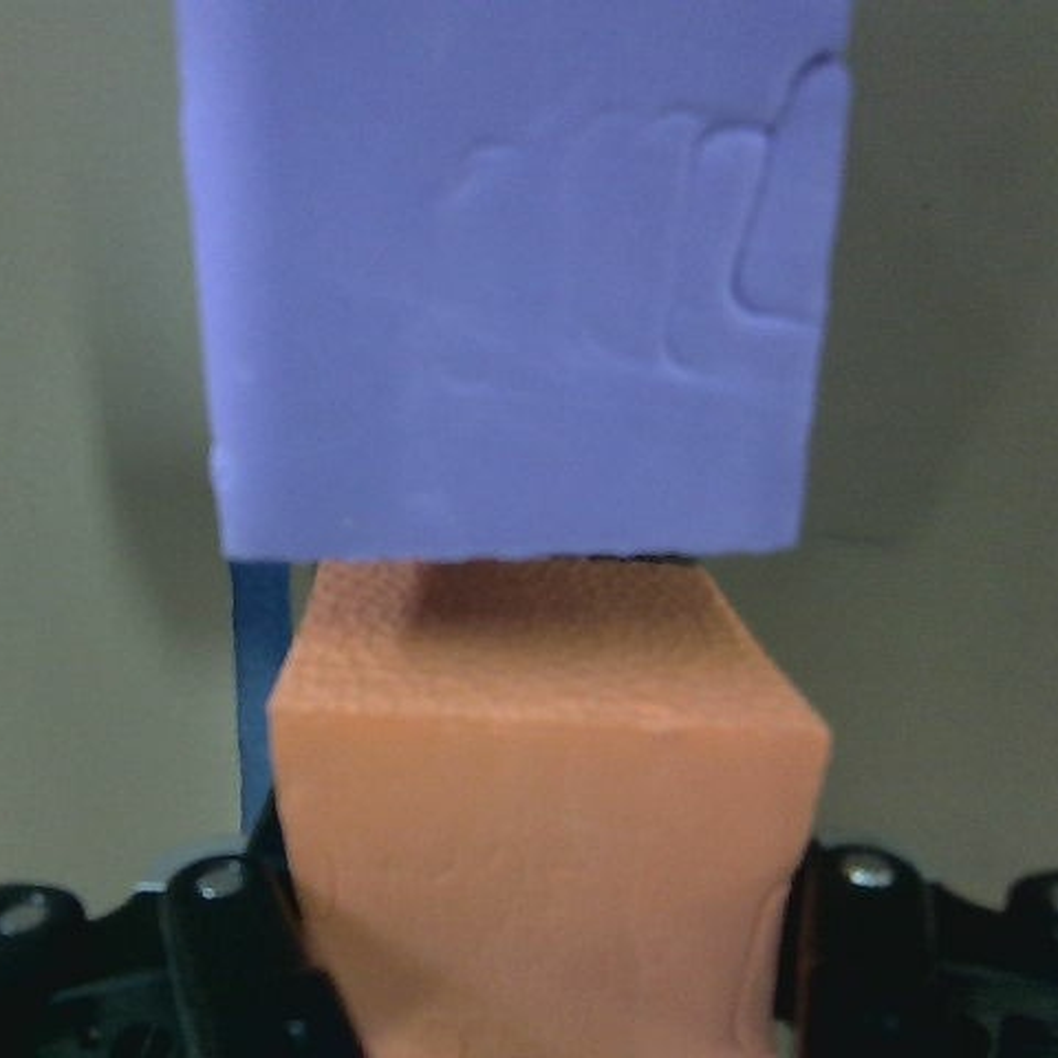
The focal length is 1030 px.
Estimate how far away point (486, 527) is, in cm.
10.2
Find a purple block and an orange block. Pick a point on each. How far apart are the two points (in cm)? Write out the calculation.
Purple block: at (514, 241), depth ≈ 9.4 cm
Orange block: at (547, 765), depth ≈ 10.6 cm
Offset in the image plane ≈ 5.1 cm
Depth offset = 10.6 - 9.4 = 1.2 cm
Total distance = √(offset in the image plane² + depth offset²) = √(5.1² + 1.2²) = 5.2 cm
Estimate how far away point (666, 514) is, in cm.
10.1
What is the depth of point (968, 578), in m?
0.171
